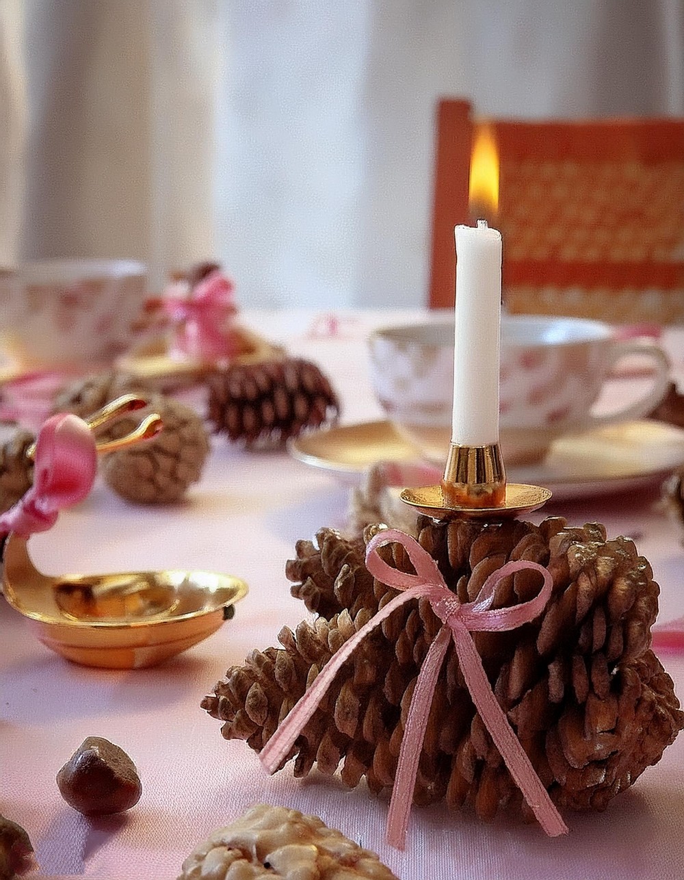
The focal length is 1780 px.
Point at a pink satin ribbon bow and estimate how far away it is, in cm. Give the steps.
Pixel: (429, 677)
Opposite edges: (400, 848), (431, 558)
Apparent size = sqrt((431 - 400)^2 + (848 - 558)^2) = 292 px
Real size ≈ 7.7 cm
Distance = focal length * real size / apparent size = 1780 * 7.7 / 292 = 46.9 cm
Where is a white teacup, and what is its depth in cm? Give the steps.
Pixel: (529, 381)
Opposite edges: (373, 384), (668, 376)
Apparent size = sqrt((668 - 373)^2 + (384 - 376)^2) = 295 px
Real size ≈ 12.3 cm
Distance = focal length * real size / apparent size = 1780 * 12.3 / 295 = 74.2 cm
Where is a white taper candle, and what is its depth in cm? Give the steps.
Pixel: (477, 334)
Opposite edges: (474, 445), (479, 220)
Apparent size = sqrt((479 - 474)^2 + (445 - 220)^2) = 225 px
Real size ≈ 5.9 cm
Distance = focal length * real size / apparent size = 1780 * 5.9 / 225 = 46.7 cm
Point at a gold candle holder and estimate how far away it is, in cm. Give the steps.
Pixel: (476, 488)
Opposite edges: (402, 492), (549, 490)
Apparent size = sqrt((549 - 402)^2 + (492 - 490)^2) = 147 px
Real size ≈ 3.9 cm
Distance = focal length * real size / apparent size = 1780 * 3.9 / 147 = 47.2 cm
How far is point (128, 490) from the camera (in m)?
0.75
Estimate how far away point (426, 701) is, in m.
0.47
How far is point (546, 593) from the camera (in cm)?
46.2
